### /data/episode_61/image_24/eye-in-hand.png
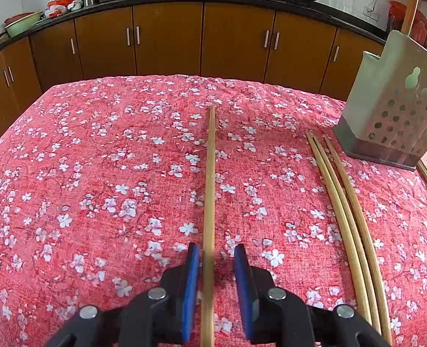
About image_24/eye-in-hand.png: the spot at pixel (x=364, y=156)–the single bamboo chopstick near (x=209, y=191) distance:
17.5 cm
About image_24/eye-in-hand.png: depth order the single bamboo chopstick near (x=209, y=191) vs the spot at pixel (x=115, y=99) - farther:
the spot at pixel (x=115, y=99)
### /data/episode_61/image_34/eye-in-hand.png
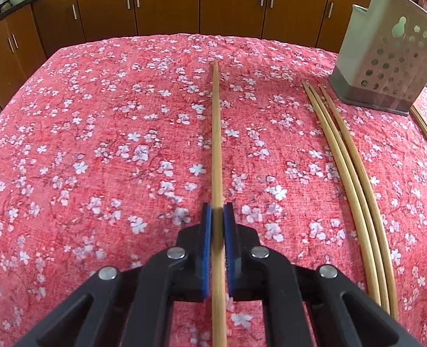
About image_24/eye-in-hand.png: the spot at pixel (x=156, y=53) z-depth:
113.1 cm
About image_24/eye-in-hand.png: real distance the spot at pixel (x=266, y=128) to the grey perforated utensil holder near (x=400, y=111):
14.6 cm
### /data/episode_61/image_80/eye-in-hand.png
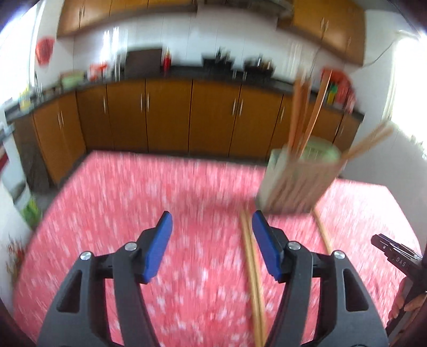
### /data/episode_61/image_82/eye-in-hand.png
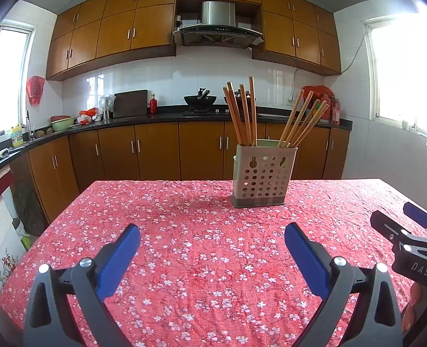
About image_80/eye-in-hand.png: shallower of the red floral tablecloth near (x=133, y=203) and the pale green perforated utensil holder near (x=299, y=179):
the pale green perforated utensil holder
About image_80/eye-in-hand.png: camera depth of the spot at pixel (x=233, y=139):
143.5 cm
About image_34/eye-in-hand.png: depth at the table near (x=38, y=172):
14.1 cm
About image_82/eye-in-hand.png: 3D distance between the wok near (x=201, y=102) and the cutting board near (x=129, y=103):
86.0 cm
